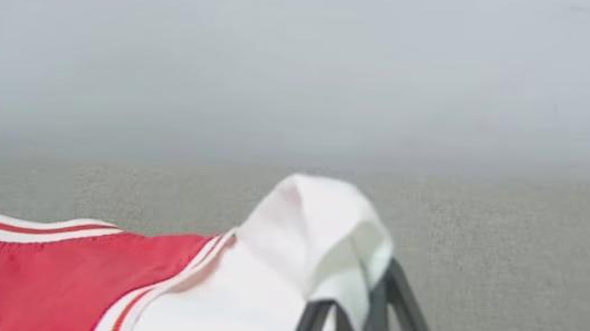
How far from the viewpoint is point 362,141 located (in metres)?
0.63

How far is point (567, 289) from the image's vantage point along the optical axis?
1.057 ft

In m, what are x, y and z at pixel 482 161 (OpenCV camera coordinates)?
(0.214, -0.007, 0.606)

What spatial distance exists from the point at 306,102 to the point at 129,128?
224 mm

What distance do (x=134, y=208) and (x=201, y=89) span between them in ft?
0.73

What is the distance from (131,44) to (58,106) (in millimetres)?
143

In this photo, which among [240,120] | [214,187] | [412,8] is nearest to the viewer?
[214,187]

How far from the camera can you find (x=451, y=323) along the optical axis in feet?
1.02

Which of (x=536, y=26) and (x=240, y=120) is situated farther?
(x=240, y=120)

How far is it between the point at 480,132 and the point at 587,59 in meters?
0.13

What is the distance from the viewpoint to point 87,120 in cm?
68.7

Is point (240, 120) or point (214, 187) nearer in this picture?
point (214, 187)

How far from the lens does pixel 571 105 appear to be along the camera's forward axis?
21.42 inches

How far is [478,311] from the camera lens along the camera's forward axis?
0.32m

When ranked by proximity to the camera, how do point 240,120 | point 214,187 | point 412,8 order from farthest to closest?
1. point 240,120
2. point 412,8
3. point 214,187

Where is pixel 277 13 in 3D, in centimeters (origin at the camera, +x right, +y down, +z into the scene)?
(-1.5, -14.6, 55.4)

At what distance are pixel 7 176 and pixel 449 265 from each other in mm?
392

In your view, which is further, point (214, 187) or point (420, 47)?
point (420, 47)

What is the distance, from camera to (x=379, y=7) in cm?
52.8

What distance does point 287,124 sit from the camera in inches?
24.93

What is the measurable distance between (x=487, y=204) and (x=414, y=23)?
0.21 meters

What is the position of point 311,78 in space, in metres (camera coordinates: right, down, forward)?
(0.018, -0.091, 0.589)

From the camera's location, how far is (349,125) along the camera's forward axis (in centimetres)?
61.6
